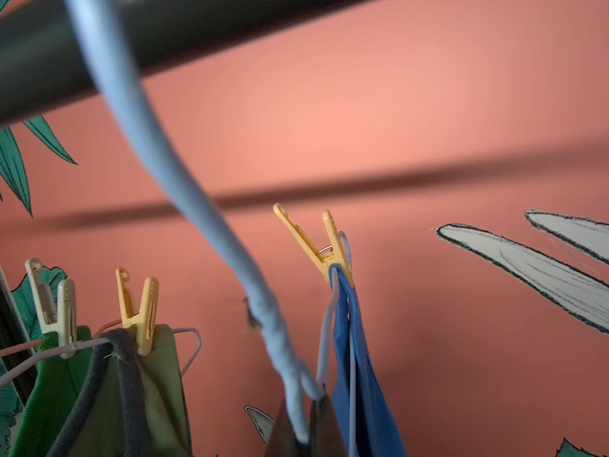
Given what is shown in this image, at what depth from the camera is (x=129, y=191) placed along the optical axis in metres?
0.464

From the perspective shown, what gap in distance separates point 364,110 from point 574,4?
0.214m

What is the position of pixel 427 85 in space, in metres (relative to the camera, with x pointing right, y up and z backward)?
(0.137, 0.149, -0.346)

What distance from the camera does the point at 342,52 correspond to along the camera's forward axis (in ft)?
1.165

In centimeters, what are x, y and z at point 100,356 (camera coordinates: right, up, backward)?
(-12.6, -7.3, -18.7)

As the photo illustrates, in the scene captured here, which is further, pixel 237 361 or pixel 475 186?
pixel 237 361

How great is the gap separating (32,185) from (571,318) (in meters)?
0.798

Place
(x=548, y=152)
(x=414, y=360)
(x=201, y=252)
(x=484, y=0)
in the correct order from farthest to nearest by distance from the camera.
(x=201, y=252) → (x=414, y=360) → (x=548, y=152) → (x=484, y=0)

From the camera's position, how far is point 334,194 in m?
0.398

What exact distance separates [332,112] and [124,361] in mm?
314

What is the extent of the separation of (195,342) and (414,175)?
16.32 inches

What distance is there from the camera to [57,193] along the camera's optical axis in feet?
1.625

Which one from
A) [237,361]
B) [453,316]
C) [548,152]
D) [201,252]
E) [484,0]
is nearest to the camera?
[484,0]

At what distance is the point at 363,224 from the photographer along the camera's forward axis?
0.398 meters

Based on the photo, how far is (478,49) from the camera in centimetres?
32.7

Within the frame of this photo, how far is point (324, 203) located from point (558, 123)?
265 mm

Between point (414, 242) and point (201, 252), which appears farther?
point (201, 252)

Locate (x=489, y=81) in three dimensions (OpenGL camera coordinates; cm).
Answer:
(19.7, 14.7, -33.3)

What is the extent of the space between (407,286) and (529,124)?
21.7cm

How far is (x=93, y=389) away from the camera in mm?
180

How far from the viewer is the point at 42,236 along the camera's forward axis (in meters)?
0.524

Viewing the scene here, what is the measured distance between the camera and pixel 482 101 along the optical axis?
1.110 ft

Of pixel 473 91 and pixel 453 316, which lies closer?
pixel 473 91
